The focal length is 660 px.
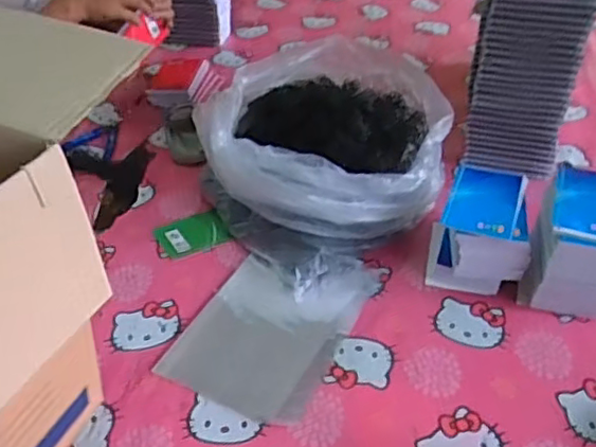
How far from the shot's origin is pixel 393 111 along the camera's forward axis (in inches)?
36.24

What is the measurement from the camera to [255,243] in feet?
2.98

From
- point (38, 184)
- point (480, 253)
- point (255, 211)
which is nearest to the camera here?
point (38, 184)

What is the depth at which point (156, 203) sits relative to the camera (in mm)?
1007

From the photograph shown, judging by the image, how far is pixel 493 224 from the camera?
779 millimetres

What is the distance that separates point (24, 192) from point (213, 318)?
15.64 inches

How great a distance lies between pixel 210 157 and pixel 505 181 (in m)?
0.39

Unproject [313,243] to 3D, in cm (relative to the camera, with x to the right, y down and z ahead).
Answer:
(2.0, 2.5, 85.4)

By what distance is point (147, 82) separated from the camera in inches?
50.79

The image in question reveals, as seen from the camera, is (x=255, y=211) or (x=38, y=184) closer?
(x=38, y=184)

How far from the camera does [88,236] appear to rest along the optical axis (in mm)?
501

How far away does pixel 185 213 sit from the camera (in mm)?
988

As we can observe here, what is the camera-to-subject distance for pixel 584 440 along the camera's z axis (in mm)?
671

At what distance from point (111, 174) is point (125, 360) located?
1.297 ft

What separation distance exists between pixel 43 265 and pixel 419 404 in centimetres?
42.4

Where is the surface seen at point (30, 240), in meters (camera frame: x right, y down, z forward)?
(-0.183, 0.012, 0.453)

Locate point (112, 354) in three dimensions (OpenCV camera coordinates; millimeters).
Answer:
(-215, 152, 769)

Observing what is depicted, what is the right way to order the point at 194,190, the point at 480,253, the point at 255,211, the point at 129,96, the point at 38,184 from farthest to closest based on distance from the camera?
the point at 129,96, the point at 194,190, the point at 255,211, the point at 480,253, the point at 38,184

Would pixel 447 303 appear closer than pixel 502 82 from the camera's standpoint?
Yes

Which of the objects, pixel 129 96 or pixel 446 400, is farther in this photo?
pixel 129 96

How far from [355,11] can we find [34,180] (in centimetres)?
129.9

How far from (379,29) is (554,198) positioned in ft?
2.77

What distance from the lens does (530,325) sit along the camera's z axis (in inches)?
31.17
